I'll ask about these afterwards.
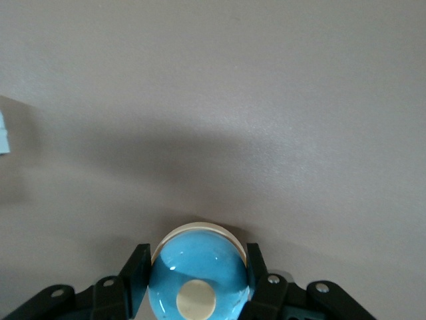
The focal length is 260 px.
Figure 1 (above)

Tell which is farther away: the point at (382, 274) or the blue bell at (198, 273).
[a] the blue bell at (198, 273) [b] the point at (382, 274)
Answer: b
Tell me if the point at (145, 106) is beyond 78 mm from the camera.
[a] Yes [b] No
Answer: a
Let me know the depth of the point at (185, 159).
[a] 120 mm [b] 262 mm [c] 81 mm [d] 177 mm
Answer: d
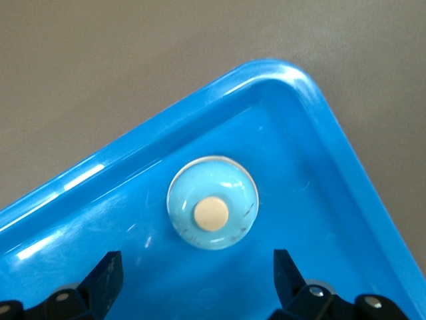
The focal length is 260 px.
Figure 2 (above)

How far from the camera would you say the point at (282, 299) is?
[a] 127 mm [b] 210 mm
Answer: a
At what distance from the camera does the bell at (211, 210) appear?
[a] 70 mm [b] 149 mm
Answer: b
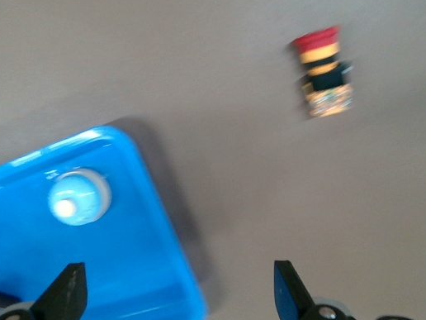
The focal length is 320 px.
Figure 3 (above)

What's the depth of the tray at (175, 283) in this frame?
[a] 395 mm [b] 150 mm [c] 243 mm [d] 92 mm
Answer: a
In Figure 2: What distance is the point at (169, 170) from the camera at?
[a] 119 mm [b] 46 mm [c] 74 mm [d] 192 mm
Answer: d
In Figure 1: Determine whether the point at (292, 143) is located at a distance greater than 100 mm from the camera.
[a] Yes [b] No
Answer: a
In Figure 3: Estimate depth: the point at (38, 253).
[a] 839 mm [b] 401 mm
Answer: b
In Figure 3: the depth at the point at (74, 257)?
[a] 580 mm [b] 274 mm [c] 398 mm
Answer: c
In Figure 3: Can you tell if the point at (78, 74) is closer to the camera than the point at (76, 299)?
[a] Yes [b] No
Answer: b
